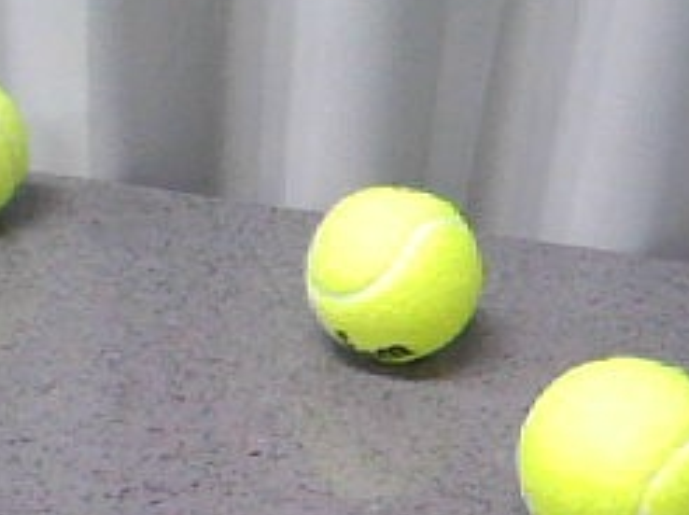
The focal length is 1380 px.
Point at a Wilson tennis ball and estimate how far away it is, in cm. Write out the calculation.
Pixel: (393, 272)
Edges: (315, 233), (473, 312)
Size in the image = √((473 - 315)² + (312 - 233)²) = 177 px
Actual size ≈ 6.7 cm
Depth = focal length · actual size / size in the image = 1380 · 6.7 / 177 = 52.2 cm
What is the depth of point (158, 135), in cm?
66.4
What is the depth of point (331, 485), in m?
0.464
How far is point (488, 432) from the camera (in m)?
0.502
